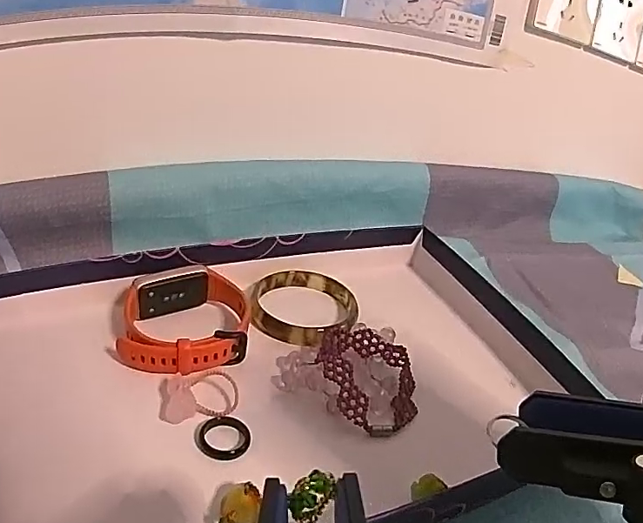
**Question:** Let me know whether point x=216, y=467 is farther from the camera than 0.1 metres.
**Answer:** yes

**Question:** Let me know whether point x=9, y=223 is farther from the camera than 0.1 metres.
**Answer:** yes

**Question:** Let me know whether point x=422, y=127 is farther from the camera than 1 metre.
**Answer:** no

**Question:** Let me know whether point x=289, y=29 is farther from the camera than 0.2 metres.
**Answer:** yes

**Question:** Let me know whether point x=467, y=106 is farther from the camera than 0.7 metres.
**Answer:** no

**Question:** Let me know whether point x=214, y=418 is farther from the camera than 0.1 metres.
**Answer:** yes

